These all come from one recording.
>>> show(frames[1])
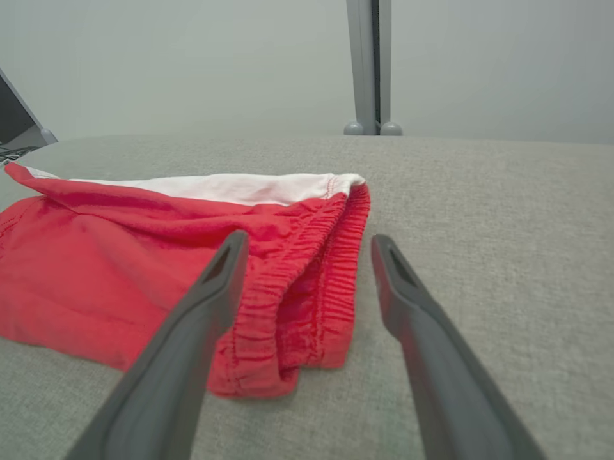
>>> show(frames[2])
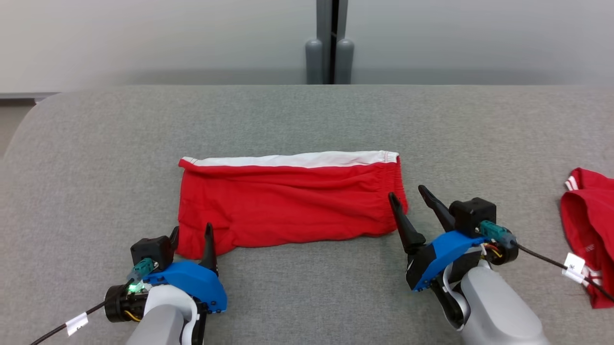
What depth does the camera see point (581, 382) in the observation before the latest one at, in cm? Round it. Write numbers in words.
twelve centimetres

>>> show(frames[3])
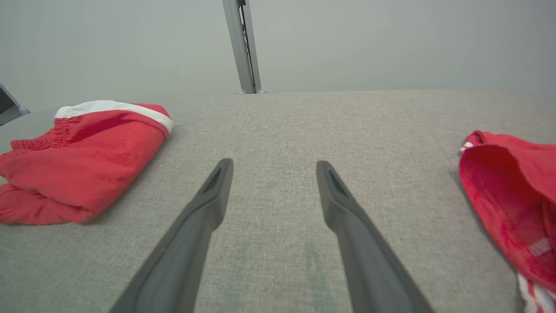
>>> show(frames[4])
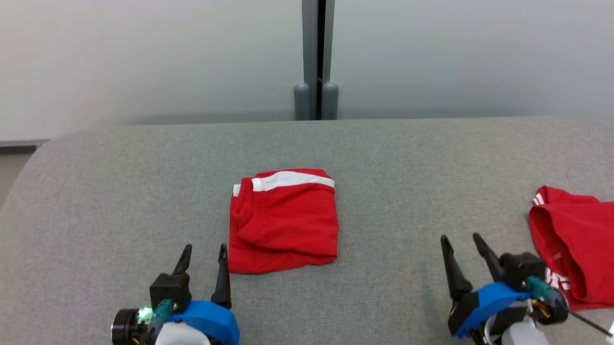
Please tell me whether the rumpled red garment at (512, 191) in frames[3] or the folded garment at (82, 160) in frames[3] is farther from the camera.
the folded garment

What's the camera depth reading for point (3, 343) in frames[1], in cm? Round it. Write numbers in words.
nineteen centimetres

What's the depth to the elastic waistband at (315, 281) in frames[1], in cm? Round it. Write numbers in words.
fifteen centimetres

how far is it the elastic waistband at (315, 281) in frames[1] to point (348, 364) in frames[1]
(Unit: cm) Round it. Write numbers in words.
four centimetres

